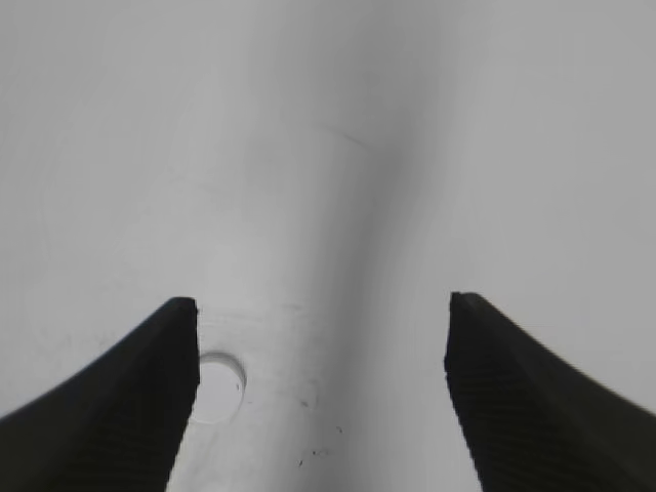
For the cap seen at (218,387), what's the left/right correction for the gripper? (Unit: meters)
left by 0.064 m
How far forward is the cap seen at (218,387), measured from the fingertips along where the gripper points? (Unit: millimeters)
about 148 mm
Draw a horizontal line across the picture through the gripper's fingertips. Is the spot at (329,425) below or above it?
below
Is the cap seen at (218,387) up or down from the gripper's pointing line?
down
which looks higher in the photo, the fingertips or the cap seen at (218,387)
the fingertips
